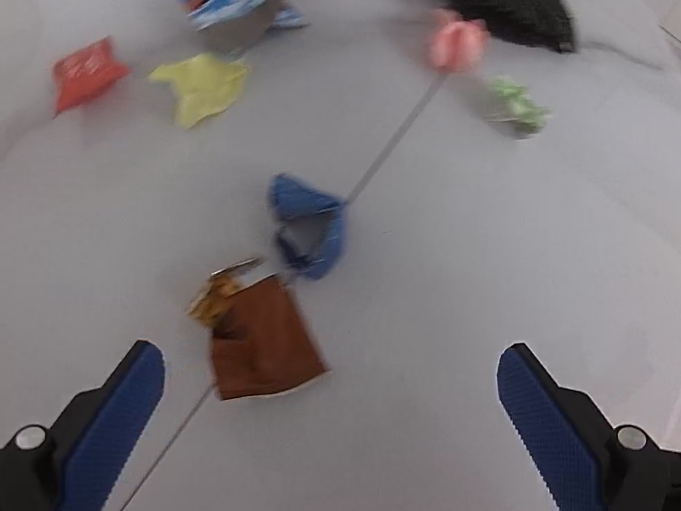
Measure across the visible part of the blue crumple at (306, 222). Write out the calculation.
Actual span ≈ 4.3 cm
Edge pixels: (302, 276), (309, 183)
Span in pixels = √((309 − 302)² + (276 − 183)²) = 93 px
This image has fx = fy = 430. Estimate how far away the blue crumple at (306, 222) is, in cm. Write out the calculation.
Distance from the camera = focal length × actual span / span in pixels = 430 × 4.3 / 93 = 19.9 cm
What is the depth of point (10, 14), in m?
0.30
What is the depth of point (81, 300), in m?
0.20
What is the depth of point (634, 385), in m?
0.19
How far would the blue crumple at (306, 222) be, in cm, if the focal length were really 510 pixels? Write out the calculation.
Distance from the camera = focal length × actual span / span in pixels = 510 × 4.3 / 93 = 23.6 cm
